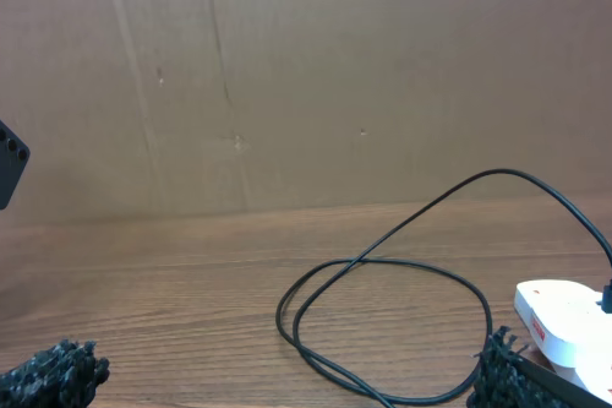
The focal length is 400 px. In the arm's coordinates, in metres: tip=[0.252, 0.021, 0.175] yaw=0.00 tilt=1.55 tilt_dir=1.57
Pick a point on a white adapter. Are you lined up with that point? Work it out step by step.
White adapter: pixel (595, 344)
Spot straight below the gripper: below the picture
Gap right in the picture: about 0.189 m
Gap up in the picture: about 0.132 m
Picture right, in the arm's axes = (cos(yaw), sin(yaw)) = (cos(0.00), sin(0.00)) = (1.000, 0.000)
Picture up, in the arm's axes = (-sin(yaw), cos(yaw)) = (0.000, 1.000)
Move = gap right * picture right + gap up * picture up = 0.189 * (1.000, 0.000) + 0.132 * (0.000, 1.000) = (0.189, 0.132) m
New position = tip + move = (0.252, 0.021) + (0.189, 0.132) = (0.441, 0.153) m
Distance to move = sqrt(0.189^2 + 0.132^2) = 0.231 m
Lined up (within 0.02 m)? 0.231 >= 0.02, so no
